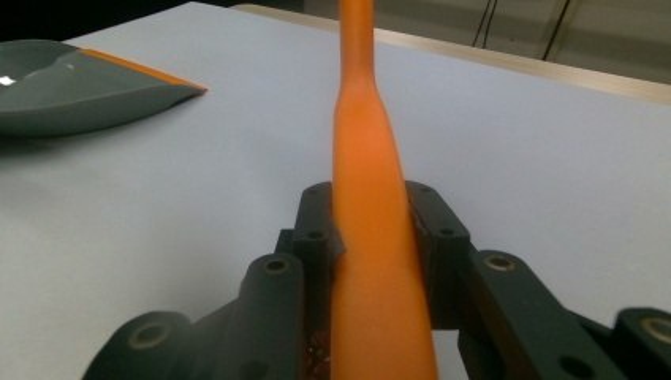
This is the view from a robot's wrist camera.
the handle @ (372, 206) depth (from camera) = 0.089 m.
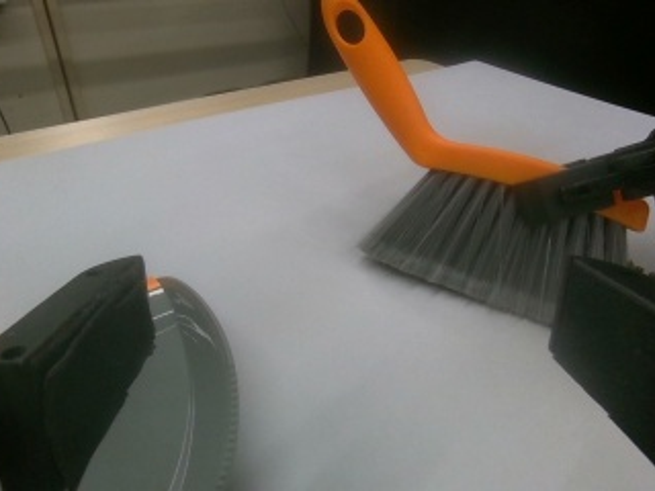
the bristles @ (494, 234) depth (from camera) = 0.239 m.
